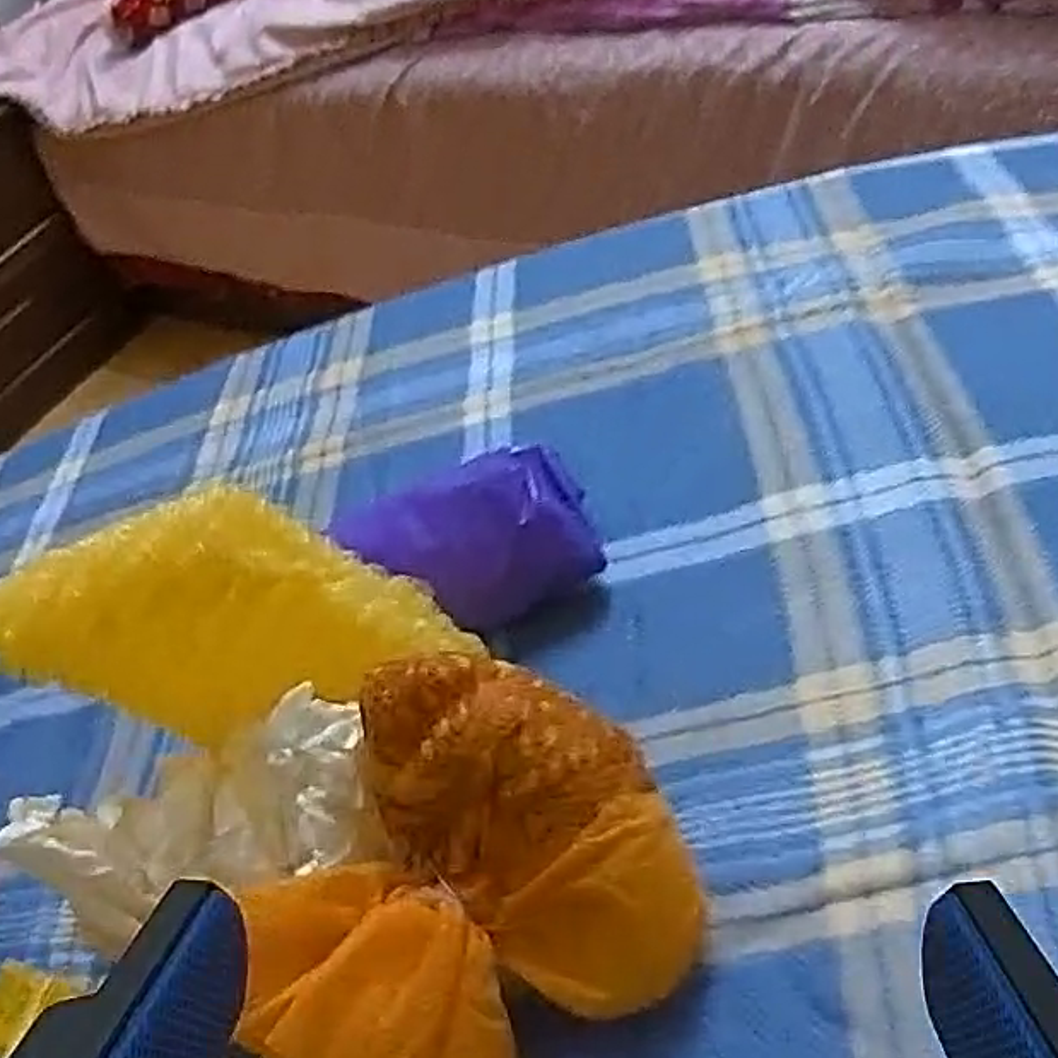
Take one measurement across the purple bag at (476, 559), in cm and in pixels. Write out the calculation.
True span ≈ 3.2 cm
Edge pixels: (441, 477), (508, 631)
Apparent span = √((508 - 441)² + (631 - 477)²) = 168 px
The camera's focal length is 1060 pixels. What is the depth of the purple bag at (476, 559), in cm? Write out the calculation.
Distance = focal length × true span / apparent span = 1060 × 3.2 / 168 = 20.2 cm
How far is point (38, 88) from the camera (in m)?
1.376
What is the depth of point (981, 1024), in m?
0.094
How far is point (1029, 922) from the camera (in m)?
0.138
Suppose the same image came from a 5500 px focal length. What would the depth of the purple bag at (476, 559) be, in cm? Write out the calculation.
Distance = focal length × true span / apparent span = 5500 × 3.2 / 168 = 104.8 cm
